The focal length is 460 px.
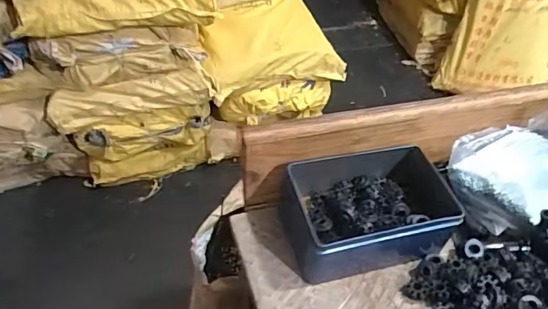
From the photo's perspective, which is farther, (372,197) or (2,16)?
(2,16)

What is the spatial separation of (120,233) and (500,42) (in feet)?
5.45

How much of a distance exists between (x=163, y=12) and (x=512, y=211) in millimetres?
952

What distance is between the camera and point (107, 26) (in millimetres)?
1141

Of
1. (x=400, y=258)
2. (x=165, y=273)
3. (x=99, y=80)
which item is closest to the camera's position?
(x=400, y=258)

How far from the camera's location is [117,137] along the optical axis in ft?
4.59

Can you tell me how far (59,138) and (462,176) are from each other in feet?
4.09

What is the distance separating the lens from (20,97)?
125.8 centimetres

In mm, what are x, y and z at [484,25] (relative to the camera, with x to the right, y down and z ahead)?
(868, -533, 1847)

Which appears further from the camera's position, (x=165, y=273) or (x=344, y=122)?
(x=165, y=273)

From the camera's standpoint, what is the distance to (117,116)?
4.445 feet

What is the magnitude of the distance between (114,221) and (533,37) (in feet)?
6.00

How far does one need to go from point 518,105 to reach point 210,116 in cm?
119.2

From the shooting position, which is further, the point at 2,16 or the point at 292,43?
the point at 292,43

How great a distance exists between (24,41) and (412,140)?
3.299ft

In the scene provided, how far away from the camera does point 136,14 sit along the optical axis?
3.675ft

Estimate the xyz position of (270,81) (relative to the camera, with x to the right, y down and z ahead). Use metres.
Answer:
(-0.011, -0.228, 1.429)

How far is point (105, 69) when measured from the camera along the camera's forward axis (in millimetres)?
1219

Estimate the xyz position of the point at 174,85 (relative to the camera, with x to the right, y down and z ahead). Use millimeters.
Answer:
(-287, -197, 1332)

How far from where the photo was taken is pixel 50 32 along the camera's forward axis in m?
1.09

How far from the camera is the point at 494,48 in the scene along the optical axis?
191.8 centimetres

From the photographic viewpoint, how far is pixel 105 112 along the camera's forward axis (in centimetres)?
133.2

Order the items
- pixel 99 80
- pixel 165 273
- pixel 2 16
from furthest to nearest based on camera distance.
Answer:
1. pixel 165 273
2. pixel 99 80
3. pixel 2 16
